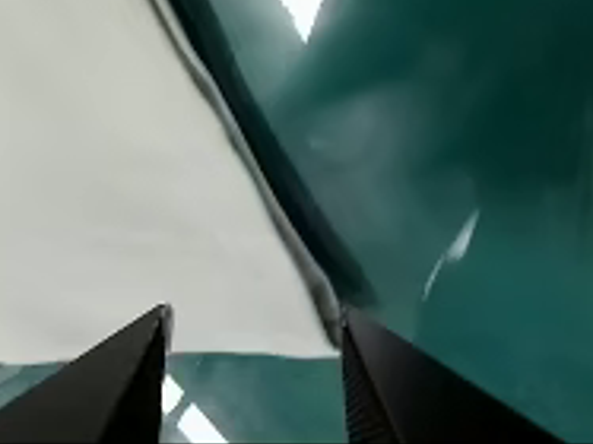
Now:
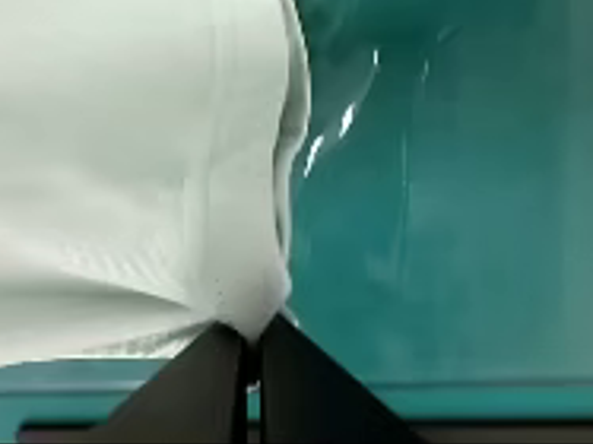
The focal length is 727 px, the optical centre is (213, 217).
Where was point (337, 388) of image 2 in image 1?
on the gripper
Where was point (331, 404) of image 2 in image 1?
on the gripper
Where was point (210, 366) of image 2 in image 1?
on the gripper
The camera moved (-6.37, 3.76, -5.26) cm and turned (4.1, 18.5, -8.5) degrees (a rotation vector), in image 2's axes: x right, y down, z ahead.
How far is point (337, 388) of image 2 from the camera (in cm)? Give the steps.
Match in image 1: it moves with the camera, so can't triangulate
Depth ≈ 12.2 cm
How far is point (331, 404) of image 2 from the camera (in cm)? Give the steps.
Match in image 1: it moves with the camera, so can't triangulate
Depth ≈ 11.6 cm
